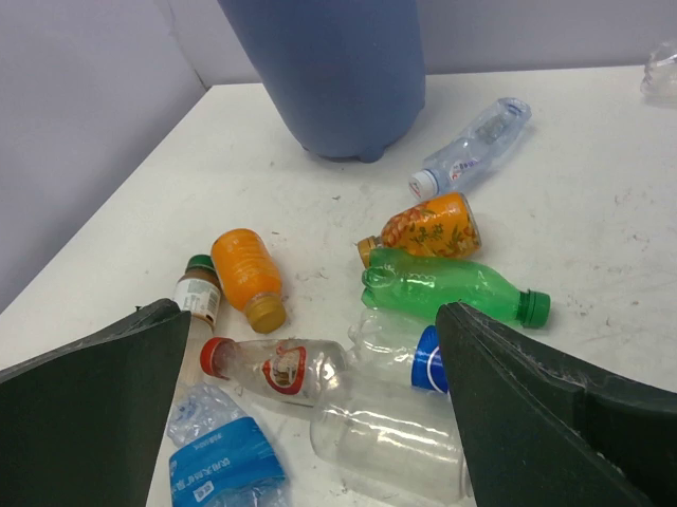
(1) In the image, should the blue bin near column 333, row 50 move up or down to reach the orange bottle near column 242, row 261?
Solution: down
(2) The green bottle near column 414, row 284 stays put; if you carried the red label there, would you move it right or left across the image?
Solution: right
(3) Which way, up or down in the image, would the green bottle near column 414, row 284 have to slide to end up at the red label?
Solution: down
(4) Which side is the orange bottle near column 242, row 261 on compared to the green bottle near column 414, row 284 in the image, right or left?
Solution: left
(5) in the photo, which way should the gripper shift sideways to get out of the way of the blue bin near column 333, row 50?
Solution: left
